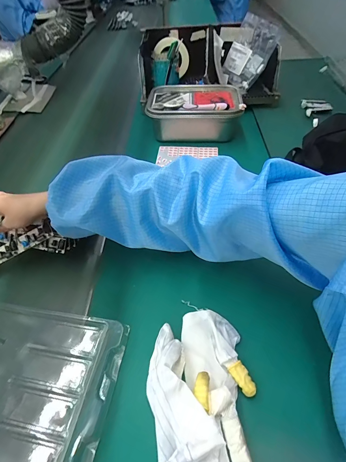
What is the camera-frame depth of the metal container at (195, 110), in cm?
72.0
